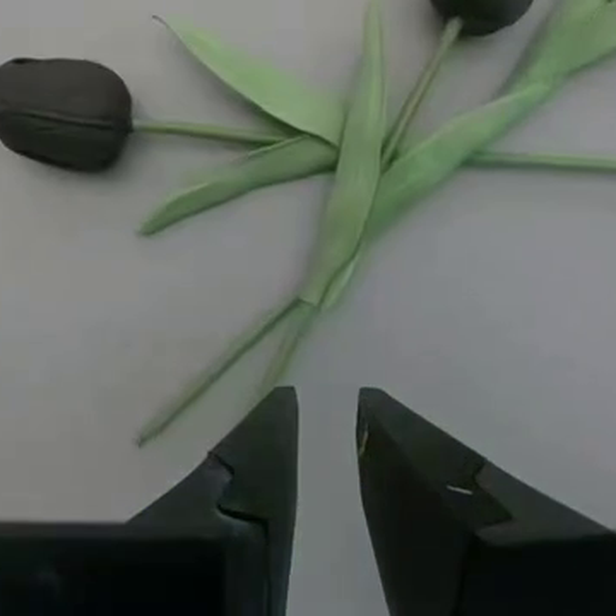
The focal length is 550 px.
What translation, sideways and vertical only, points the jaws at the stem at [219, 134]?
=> Translate 0.032 m left and 0.045 m up.
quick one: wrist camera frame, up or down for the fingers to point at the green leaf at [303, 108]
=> The gripper should go up.
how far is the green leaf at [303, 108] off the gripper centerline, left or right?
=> 0.002 m left, more or less.
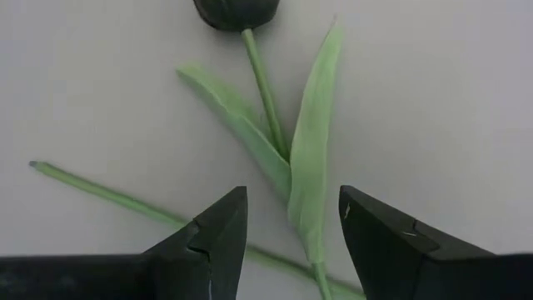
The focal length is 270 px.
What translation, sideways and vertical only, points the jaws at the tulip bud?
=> Translate 0.026 m left and 0.069 m up.
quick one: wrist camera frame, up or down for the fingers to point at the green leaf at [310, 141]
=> The gripper should go up.
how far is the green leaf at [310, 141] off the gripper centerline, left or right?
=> 0.008 m right, more or less.
